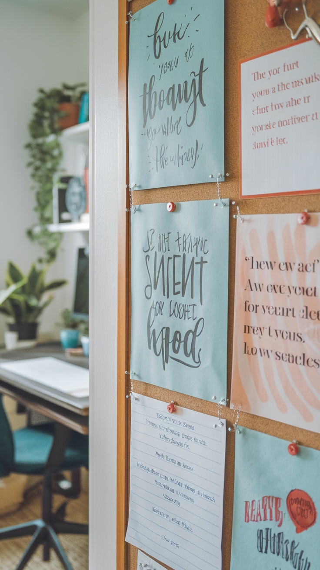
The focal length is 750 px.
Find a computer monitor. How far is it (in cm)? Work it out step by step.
Position in the image: (82, 285)
Edges: (81, 319), (83, 247)
Size in pixels = √((83 − 81)² + (319 − 247)²) = 72 px
Real size ≈ 38.6 cm
Distance = focal length × real size / size in pixels = 750 × 38.6 / 72 = 402.1 cm
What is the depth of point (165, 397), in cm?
231.5
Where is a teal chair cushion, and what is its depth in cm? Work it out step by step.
Position in the image: (41, 449)
Edges: (15, 449), (88, 451)
Size in pixels = √((88 − 15)² + (451 − 449)²) = 73 px
Real size ≈ 34.0 cm
Distance = focal length × real size / size in pixels = 750 × 34.0 / 73 = 349.3 cm
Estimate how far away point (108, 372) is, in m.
2.50
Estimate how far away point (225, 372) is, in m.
2.18
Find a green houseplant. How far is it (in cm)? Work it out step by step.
Position in the image: (47, 157)
Edges: (40, 261), (54, 88)
Size in pixels = √((54 − 40)² + (261 − 88)²) = 174 px
Real size ≈ 101.9 cm
Distance = focal length × real size / size in pixels = 750 × 101.9 / 174 = 439.2 cm
